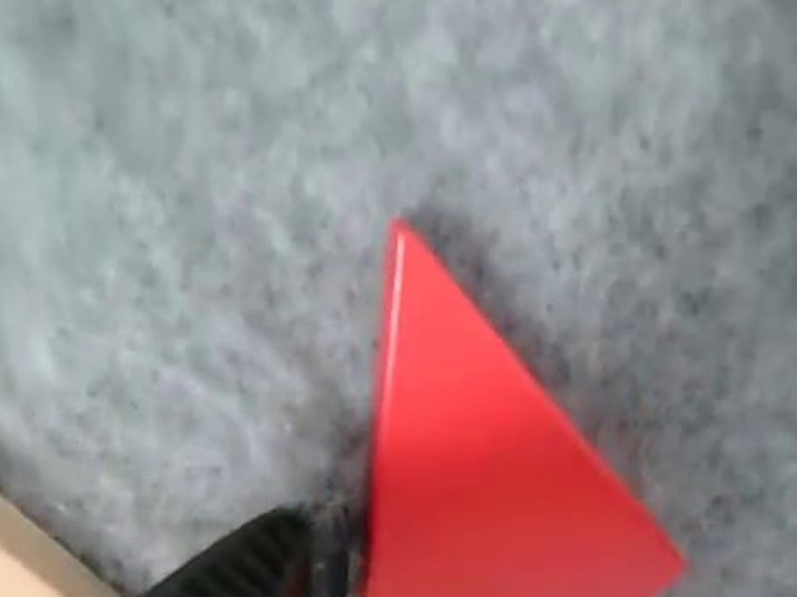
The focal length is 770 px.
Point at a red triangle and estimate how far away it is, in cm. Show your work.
Location: (513, 554)
Edges: (371, 505), (659, 530)
Size in pixels = √((659 − 371)² + (530 − 505)²) = 289 px
True size ≈ 4.3 cm
Depth = focal length × true size / size in pixels = 770 × 4.3 / 289 = 11.5 cm
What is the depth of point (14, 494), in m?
0.112
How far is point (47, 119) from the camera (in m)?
0.098
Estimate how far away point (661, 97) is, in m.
0.105
